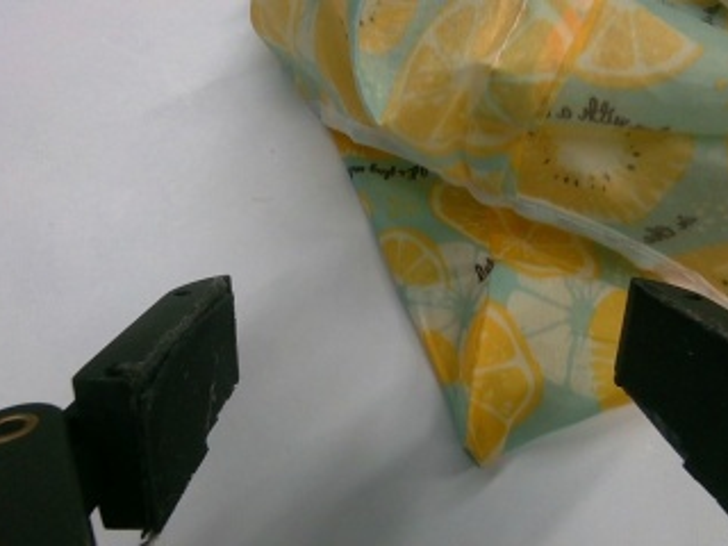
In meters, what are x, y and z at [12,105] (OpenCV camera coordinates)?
(-0.139, -0.066, 0.200)

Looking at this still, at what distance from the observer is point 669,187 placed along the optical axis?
0.12 m

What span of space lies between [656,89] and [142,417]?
114 millimetres

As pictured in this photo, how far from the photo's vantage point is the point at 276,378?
149 millimetres

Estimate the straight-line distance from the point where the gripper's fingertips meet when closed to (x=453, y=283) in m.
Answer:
0.04

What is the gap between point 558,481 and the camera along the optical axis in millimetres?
135

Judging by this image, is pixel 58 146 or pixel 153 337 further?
pixel 58 146

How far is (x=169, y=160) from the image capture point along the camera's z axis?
188 millimetres

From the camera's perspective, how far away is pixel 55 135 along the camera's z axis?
19.3 centimetres

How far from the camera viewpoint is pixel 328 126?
0.18 meters

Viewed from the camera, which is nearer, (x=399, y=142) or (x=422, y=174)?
(x=399, y=142)

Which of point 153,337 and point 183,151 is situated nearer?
point 153,337

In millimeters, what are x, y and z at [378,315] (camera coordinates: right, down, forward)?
(5, 13, 158)

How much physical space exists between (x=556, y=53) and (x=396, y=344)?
0.09 meters

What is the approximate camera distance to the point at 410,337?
155 mm

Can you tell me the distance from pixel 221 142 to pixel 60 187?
59 mm

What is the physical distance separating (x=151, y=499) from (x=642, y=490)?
128 millimetres

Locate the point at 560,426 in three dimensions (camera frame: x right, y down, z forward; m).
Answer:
(0.053, 0.041, 0.131)

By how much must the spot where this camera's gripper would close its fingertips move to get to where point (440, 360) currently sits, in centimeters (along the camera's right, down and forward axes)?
(0.8, 1.8, 3.3)

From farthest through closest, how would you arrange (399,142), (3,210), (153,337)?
(3,210)
(399,142)
(153,337)

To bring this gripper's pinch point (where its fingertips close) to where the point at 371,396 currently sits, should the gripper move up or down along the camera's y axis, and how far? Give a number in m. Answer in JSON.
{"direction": "down", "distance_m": 0.029}

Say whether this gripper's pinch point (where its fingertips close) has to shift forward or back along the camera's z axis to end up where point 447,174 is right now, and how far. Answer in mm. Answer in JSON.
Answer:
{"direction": "forward", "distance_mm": 27}

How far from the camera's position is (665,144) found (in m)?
0.11

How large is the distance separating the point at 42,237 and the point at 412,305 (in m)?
0.13

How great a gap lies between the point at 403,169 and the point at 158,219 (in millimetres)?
89

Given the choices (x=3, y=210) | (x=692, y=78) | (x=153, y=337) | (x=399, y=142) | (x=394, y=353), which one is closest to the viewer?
(x=153, y=337)

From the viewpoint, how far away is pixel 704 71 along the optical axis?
0.324 ft
